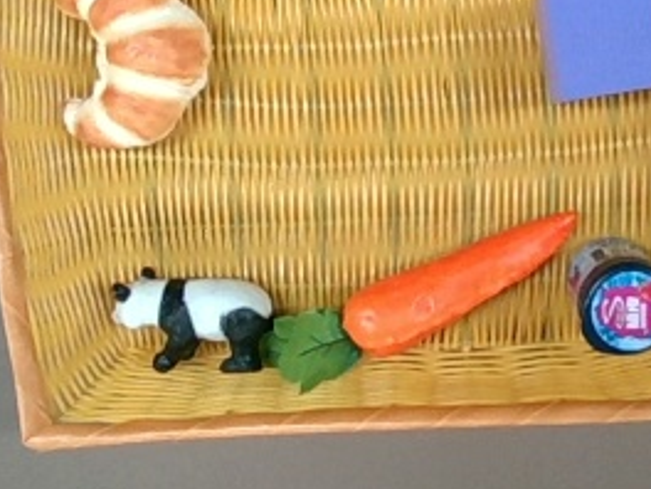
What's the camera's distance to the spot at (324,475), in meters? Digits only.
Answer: 0.585
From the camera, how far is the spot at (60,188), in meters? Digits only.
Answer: 0.561
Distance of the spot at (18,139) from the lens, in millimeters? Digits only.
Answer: 536
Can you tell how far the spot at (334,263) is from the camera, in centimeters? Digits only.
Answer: 56.3
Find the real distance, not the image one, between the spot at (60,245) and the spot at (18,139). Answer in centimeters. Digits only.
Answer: 6.3
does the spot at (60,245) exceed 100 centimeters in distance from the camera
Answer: no
